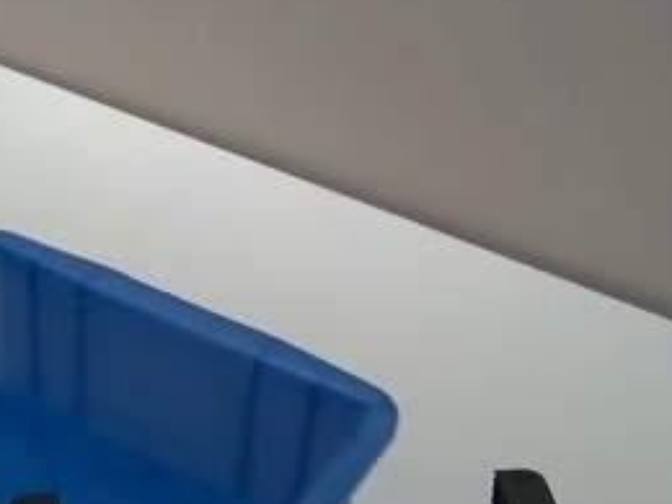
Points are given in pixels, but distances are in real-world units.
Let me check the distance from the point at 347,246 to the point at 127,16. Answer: 0.21 meters
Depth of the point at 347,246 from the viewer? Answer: 0.56 meters
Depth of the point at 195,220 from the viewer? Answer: 0.55 meters
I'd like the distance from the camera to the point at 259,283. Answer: 0.51 meters
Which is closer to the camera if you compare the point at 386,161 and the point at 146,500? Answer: the point at 146,500
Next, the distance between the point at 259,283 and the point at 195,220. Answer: 0.06 meters
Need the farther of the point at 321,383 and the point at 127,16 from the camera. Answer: the point at 127,16
